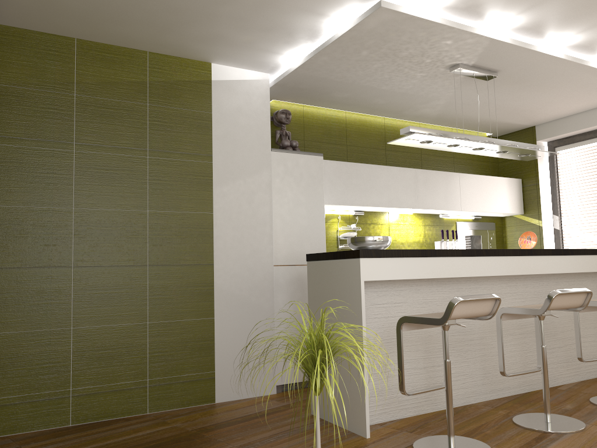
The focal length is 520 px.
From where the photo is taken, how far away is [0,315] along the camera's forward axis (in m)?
3.39

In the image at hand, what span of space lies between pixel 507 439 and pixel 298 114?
3.46 metres

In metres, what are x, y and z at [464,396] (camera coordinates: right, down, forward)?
(1.22, 1.26, 3.79)

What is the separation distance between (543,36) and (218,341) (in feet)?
11.4

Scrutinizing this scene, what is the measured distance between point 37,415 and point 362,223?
134 inches

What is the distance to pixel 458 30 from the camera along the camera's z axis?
3641 millimetres

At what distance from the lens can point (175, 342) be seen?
394cm

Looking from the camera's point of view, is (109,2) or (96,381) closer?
(109,2)

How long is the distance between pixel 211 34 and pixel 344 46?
989 mm

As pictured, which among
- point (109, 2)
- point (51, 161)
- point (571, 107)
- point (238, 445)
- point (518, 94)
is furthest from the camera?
point (571, 107)

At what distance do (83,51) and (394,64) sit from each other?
7.89ft

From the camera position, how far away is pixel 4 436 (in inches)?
132

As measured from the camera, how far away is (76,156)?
371cm

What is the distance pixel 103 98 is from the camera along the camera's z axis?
384 cm

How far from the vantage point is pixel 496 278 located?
408 cm

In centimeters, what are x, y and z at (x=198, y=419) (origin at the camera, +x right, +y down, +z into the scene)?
(-70, 136, 362)

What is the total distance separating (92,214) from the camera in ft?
12.2

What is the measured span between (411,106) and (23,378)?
4172 millimetres

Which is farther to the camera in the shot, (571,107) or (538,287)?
(571,107)

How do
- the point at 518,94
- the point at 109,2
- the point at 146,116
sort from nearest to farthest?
the point at 109,2
the point at 146,116
the point at 518,94

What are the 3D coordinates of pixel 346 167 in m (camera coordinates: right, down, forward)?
(0.46, -0.55, 5.04)

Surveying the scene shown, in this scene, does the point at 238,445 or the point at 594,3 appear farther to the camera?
the point at 594,3

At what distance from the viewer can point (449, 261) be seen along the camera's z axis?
357 cm
